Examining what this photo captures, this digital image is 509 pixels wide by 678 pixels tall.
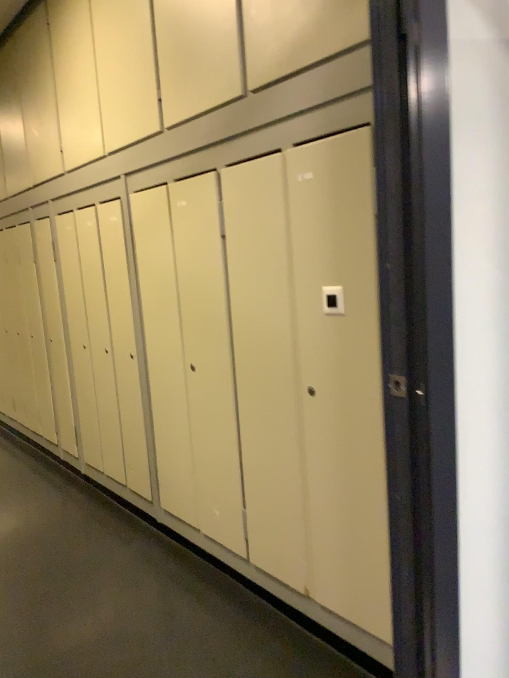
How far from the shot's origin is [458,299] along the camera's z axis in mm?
1412

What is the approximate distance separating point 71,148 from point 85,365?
129 cm

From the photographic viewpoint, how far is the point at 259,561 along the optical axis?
227cm

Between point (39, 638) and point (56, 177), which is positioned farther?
point (56, 177)

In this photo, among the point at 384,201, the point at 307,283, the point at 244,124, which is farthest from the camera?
the point at 244,124

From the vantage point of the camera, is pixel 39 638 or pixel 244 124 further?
pixel 39 638

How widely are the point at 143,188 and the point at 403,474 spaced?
1813 mm

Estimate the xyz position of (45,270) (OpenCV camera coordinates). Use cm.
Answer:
(-142, -42, 384)

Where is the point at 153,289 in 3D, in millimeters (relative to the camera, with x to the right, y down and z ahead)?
(-470, -203, 2658)

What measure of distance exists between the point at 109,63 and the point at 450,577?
259 cm

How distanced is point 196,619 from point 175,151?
193 centimetres

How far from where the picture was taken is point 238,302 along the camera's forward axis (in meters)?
2.15

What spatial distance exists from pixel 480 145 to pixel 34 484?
3498 millimetres

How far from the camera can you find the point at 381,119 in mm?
1349

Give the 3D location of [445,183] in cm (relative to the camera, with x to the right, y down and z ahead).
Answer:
(42, -32, 123)

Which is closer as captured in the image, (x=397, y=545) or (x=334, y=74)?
(x=397, y=545)

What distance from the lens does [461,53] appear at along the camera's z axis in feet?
4.47

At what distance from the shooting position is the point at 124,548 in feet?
9.43

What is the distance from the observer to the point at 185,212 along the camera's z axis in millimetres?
2355

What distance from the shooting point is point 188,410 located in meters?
2.56

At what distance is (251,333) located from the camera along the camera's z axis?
6.93 feet

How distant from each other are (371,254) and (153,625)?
170cm

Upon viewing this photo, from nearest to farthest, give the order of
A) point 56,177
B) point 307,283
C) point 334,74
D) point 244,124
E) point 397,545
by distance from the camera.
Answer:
1. point 397,545
2. point 334,74
3. point 307,283
4. point 244,124
5. point 56,177
